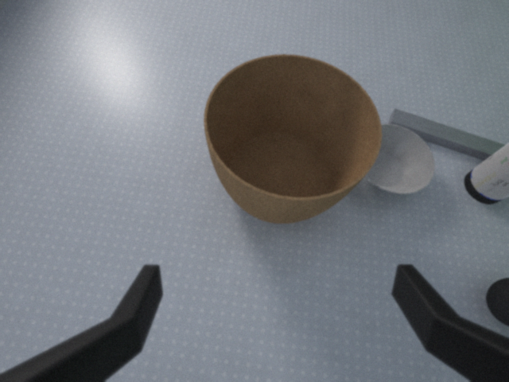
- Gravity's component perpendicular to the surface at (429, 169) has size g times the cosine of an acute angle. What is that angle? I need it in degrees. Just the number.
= 59
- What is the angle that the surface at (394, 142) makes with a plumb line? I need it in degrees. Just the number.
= 39
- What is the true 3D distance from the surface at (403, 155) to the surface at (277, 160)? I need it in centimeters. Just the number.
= 18.6
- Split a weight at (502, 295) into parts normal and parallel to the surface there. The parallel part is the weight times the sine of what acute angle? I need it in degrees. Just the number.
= 65
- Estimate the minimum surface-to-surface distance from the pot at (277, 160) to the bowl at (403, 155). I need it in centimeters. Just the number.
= 1.8
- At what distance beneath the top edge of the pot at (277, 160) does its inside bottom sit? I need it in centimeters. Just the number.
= 12.3
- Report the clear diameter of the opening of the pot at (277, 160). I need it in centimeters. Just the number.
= 18.2
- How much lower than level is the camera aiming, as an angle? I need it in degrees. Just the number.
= 64
